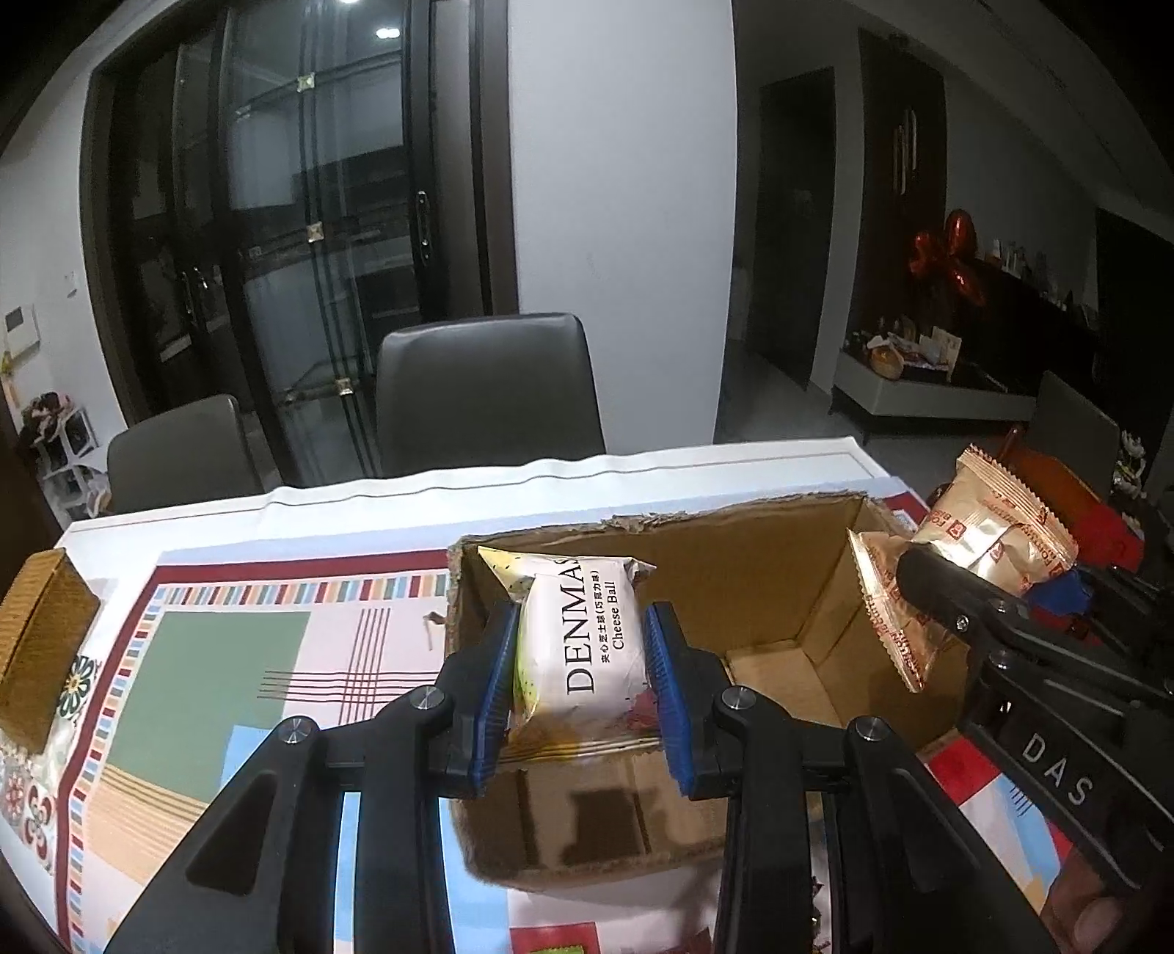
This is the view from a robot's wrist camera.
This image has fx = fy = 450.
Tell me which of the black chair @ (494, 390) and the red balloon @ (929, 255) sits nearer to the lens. the black chair
